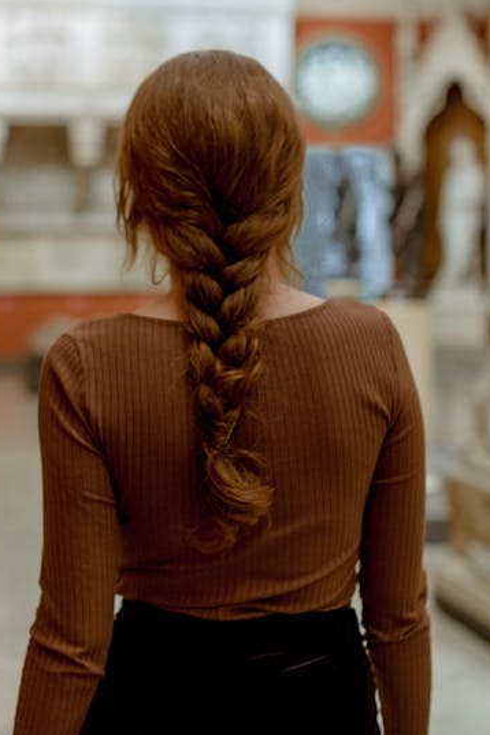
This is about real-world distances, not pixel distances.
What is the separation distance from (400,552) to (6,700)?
3369 mm

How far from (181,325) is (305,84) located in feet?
52.6

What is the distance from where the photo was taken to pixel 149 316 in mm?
1499

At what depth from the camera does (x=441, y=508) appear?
24.1 feet

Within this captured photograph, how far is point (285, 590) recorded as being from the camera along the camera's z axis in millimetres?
1541

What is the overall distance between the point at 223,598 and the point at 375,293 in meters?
5.99

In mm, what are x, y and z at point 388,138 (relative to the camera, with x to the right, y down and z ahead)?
(1704, -2725, 17389)

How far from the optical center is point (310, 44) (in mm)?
17017

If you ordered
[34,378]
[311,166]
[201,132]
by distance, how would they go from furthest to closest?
1. [34,378]
2. [311,166]
3. [201,132]

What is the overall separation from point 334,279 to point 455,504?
2.12 meters

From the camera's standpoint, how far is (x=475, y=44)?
17111 millimetres

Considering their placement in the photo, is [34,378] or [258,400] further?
[34,378]

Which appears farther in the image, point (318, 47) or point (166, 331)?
point (318, 47)

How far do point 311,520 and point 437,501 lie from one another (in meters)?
6.00

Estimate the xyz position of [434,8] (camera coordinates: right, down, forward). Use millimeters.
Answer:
(2229, -4217, 17131)

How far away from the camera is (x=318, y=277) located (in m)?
5.91

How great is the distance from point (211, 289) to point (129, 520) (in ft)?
0.86

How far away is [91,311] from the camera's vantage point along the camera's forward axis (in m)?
17.2

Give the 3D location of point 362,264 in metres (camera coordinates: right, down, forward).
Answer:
(0.67, -0.59, 8.36)

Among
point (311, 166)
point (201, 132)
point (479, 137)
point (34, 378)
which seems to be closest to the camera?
point (201, 132)

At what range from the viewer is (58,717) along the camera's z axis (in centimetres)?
153

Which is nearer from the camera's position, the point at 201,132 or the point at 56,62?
the point at 201,132

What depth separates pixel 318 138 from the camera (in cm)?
1707
